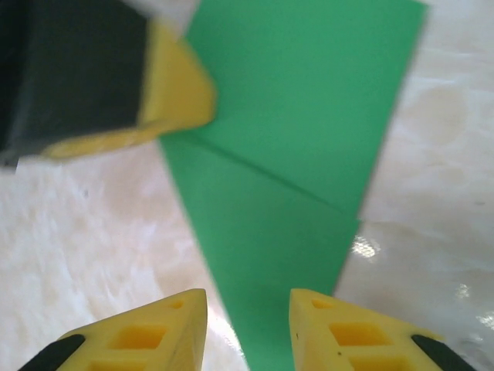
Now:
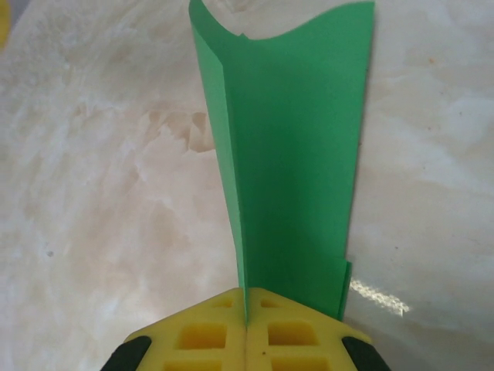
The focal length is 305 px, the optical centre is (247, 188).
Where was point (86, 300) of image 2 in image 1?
[127, 228]
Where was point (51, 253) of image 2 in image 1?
[87, 196]
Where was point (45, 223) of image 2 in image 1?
[76, 172]
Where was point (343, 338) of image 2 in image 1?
on the gripper
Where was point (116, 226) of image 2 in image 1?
[145, 171]
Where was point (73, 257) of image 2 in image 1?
[109, 198]
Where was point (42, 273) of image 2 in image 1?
[82, 212]
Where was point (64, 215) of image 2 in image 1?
[93, 164]
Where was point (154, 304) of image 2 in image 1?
[186, 227]
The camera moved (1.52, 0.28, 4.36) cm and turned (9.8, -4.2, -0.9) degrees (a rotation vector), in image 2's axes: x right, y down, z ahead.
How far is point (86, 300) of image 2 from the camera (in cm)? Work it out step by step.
Same point in image 1: (127, 228)
Lens distortion: small
Corrected for the turn = (127, 228) rotated by (-9.8, 4.2, 0.9) degrees = (147, 279)
Disparity in x = 147 - 86 = 61 px
Pixels from centre = 147 - 247 = -100 px
Depth = (focal length · move right - pixels from centre · move ahead) / disparity = (305 · 1.52 - (-100) · 4.36) / 61 = (463.6 - (-436)) / 61 = 899.6 / 61 = 14.7 cm
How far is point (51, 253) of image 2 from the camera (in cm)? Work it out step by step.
Same point in image 1: (87, 196)
Lens distortion: small
Corrected for the turn = (87, 196) rotated by (-9.8, 4.2, 0.9) degrees = (111, 245)
Disparity in x = 111 - 51 = 60 px
Pixels from centre = 111 - 247 = -136 px
Depth = (focal length · move right - pixels from centre · move ahead) / disparity = (305 · 1.52 - (-136) · 4.36) / 60 = (463.6 - (-592.96)) / 60 = 1056.56 / 60 = 17.6 cm
